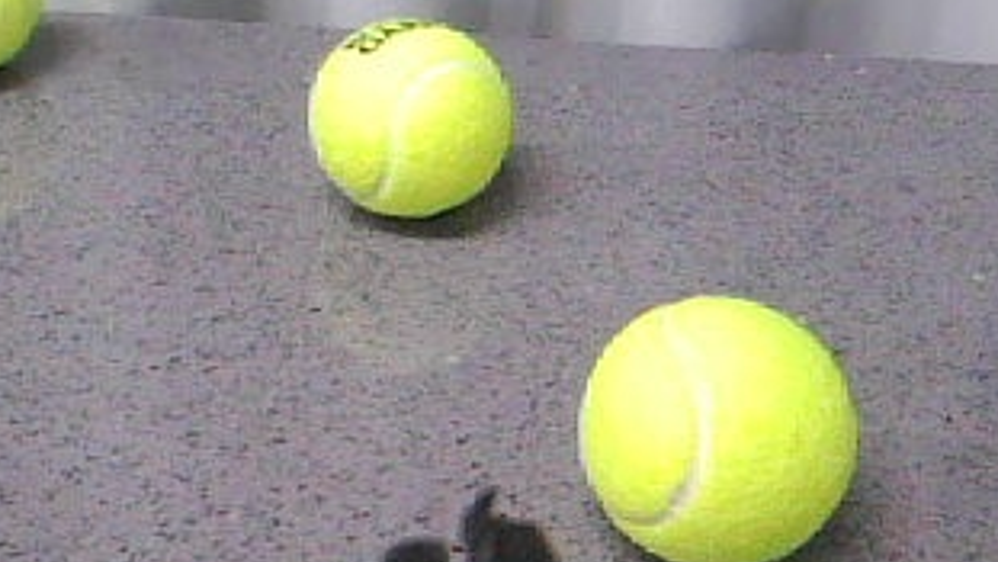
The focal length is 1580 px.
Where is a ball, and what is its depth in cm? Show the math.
Pixel: (717, 435)
Edge pixels: (579, 435), (861, 435)
Apparent size = 861 − 579 = 282 px
True size ≈ 6.8 cm
Depth = focal length × true size / apparent size = 1580 × 6.8 / 282 = 38.1 cm
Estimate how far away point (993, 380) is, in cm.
47.1
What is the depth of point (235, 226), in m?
0.533
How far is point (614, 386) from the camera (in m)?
0.386
